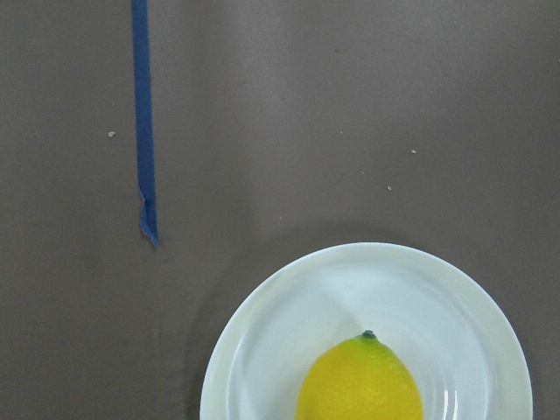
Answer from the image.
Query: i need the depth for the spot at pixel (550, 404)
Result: Roughly 25.3 centimetres from the viewpoint.
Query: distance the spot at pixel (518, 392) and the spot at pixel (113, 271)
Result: It's about 25.0 centimetres.
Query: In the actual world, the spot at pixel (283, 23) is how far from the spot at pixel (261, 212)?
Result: I get 12.1 centimetres.
